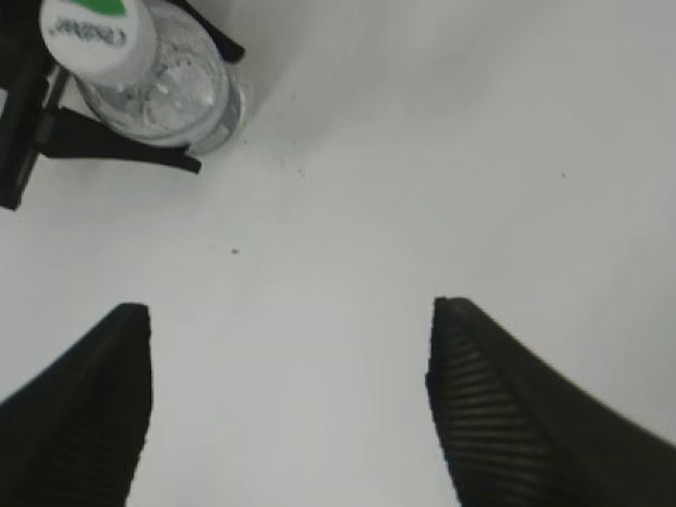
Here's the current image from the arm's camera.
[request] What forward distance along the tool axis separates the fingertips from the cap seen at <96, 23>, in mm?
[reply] Estimated 101 millimetres.
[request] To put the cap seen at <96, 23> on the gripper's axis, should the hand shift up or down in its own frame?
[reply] Move up.
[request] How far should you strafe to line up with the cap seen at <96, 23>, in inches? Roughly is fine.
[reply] 2 inches left, more or less.
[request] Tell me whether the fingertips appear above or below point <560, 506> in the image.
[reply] The fingertips appear above point <560, 506> in the image.
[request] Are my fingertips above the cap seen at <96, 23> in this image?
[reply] No.
